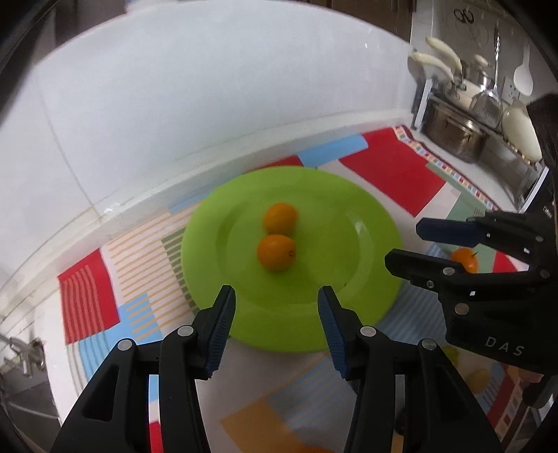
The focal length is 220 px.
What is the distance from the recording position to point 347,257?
7.94 inches

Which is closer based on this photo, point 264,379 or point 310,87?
point 264,379

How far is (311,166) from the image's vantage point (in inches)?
11.65

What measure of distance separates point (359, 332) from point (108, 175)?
10.12 inches

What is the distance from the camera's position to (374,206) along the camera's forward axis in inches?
8.91

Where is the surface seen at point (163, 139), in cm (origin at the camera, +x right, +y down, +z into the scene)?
(-12.2, -10.4, 19.0)

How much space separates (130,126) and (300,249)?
21.5cm

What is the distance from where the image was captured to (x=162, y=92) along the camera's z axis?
0.15 metres

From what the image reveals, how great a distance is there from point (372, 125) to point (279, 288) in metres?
0.38

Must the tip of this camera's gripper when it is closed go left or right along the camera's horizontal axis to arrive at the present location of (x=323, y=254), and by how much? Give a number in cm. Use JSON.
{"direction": "right", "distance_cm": 4.6}

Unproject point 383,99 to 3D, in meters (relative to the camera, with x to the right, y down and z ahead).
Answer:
(0.230, -0.295, 0.348)

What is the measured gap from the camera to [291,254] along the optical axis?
0.604 feet

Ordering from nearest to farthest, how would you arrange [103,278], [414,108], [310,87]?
[103,278] → [310,87] → [414,108]

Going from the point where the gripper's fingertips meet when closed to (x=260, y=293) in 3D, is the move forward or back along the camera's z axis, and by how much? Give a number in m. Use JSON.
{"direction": "forward", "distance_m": 0.048}

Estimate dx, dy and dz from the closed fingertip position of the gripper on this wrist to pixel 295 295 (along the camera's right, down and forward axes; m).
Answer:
(0.016, 0.016, 0.048)

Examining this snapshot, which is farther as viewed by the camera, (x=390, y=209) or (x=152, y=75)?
(x=390, y=209)

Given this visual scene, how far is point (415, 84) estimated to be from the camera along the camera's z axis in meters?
0.37

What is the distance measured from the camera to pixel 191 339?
0.07 meters

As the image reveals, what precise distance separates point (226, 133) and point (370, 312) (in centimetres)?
24.5

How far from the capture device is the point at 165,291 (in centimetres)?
18.3

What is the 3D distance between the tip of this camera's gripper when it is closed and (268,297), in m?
0.05

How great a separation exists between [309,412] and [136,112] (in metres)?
0.30

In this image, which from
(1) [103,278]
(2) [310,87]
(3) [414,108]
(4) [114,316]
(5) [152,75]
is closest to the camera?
(5) [152,75]

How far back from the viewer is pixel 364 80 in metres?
0.29

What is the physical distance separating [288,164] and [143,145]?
0.619 feet

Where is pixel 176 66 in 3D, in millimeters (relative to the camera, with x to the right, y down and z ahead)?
(-97, -166, 142)

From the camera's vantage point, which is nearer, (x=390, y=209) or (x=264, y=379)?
(x=264, y=379)
